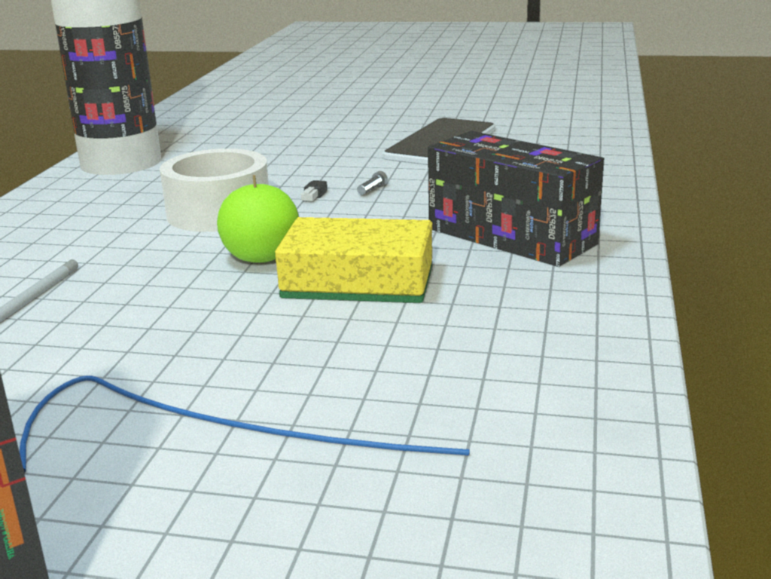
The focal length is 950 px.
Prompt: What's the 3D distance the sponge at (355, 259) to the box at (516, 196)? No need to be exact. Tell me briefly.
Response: Around 15cm.

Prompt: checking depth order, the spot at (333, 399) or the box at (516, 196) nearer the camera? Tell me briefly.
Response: The spot at (333, 399), by the look of it.

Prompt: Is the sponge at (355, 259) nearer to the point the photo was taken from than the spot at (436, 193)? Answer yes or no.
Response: Yes

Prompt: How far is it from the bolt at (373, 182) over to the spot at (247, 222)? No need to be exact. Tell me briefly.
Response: ~21cm

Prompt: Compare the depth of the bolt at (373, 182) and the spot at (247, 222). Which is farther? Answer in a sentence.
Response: The bolt at (373, 182) is farther.

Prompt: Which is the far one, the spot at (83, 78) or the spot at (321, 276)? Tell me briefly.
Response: The spot at (83, 78), I'd say.

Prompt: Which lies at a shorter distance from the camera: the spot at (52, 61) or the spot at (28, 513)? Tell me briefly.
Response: the spot at (28, 513)

